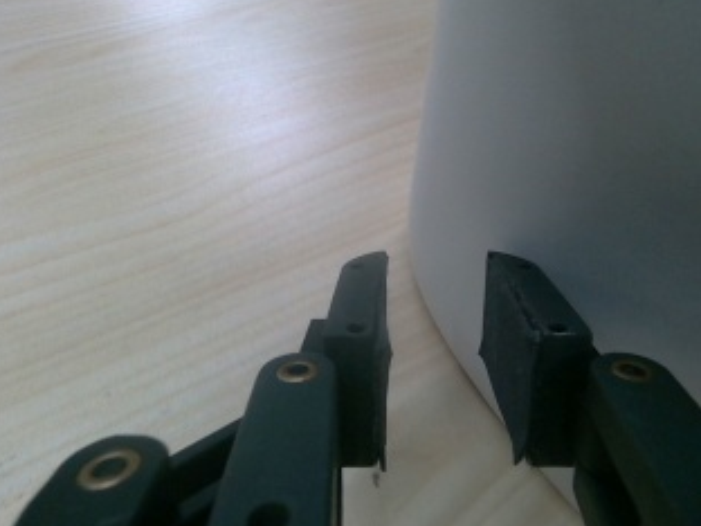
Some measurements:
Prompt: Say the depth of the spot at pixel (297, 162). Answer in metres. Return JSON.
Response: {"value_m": 0.212}

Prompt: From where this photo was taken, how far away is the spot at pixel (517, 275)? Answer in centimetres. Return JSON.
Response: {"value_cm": 9.1}

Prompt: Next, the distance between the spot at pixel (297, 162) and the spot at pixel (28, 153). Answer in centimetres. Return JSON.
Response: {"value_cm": 10.8}

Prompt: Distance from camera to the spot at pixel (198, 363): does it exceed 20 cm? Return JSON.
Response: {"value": false}

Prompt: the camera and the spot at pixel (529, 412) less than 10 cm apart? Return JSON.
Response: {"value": true}

